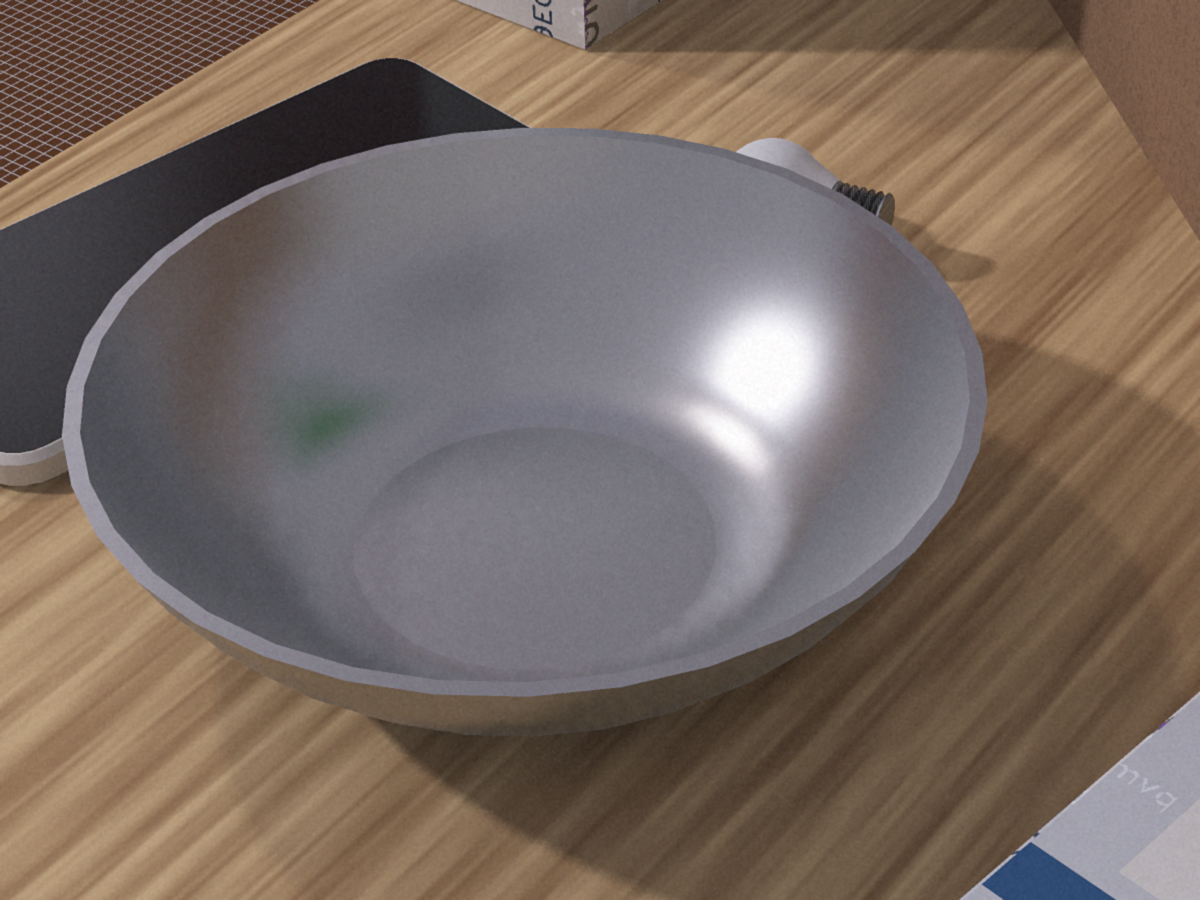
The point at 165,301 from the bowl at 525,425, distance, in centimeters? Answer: ~7.4 centimeters
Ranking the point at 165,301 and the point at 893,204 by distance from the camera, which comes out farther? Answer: It would be the point at 893,204.
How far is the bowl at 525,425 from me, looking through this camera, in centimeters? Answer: It's about 45.7 centimeters away.
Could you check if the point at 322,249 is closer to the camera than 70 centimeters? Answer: yes
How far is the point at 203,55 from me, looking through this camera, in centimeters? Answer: I'd estimate 203.6 centimeters.
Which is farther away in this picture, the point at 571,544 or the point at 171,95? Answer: Probably the point at 171,95.
